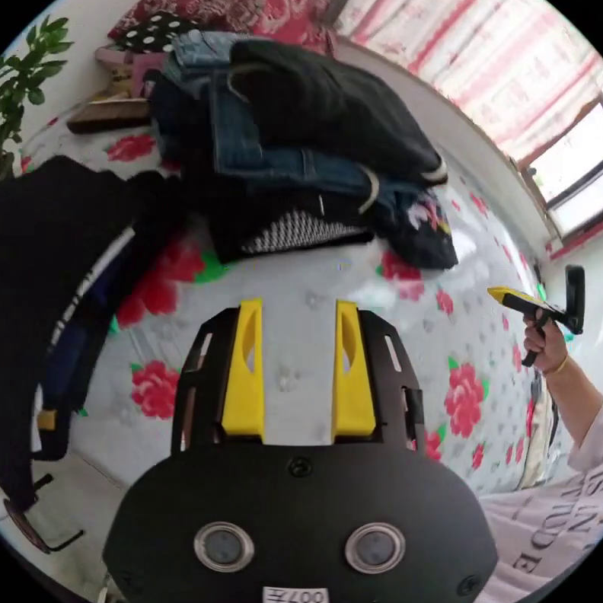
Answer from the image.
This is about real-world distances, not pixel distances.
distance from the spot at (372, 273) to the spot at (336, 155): 11.4 in.
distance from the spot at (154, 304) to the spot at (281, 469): 13.1 in.
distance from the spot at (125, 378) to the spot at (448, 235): 33.0 in.
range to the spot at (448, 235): 21.6 in.
